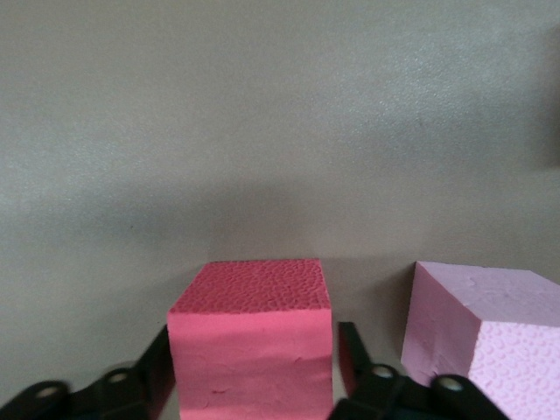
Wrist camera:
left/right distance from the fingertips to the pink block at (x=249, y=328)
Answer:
0.001 meters to the left
